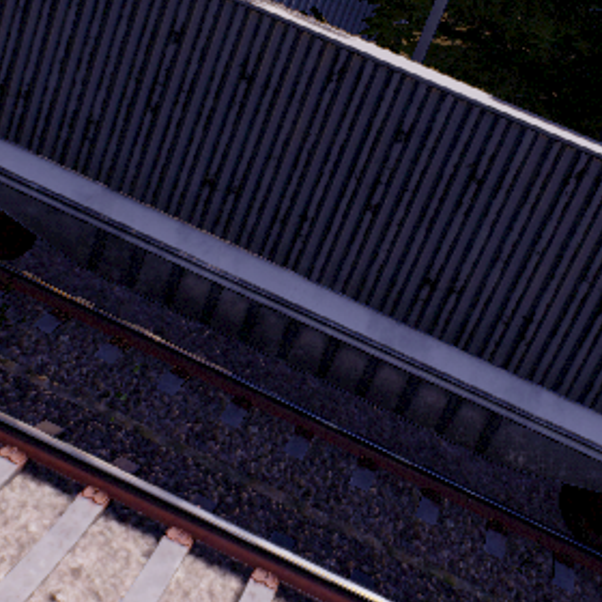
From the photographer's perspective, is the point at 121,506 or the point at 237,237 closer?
the point at 121,506

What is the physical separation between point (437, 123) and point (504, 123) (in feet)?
2.10

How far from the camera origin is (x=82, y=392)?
7.57 meters

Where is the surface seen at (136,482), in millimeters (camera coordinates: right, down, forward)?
(-1307, 1434, 6172)

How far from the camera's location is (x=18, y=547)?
569 centimetres

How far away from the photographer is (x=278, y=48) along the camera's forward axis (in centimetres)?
662

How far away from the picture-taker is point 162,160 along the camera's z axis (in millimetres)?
7343

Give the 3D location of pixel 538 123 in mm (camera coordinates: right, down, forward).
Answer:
(2478, -1853, 6731)

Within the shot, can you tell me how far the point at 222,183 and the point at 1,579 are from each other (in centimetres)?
385

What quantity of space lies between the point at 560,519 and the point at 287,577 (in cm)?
385

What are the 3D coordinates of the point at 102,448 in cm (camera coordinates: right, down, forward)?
(-178, 129, 690)

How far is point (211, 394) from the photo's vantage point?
318 inches

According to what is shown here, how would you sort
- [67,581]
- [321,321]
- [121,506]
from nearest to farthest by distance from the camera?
[67,581] → [121,506] → [321,321]

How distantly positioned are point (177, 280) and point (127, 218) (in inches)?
33.0

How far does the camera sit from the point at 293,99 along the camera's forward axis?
265 inches

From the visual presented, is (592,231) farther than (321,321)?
No

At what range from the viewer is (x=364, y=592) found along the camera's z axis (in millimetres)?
5936

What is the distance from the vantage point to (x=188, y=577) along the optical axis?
5914mm

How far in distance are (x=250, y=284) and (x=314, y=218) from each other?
965mm

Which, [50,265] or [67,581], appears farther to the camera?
[50,265]

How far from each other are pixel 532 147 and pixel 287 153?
8.07ft

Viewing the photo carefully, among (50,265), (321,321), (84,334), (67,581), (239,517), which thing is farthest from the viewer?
(50,265)

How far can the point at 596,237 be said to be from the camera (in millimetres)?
6374
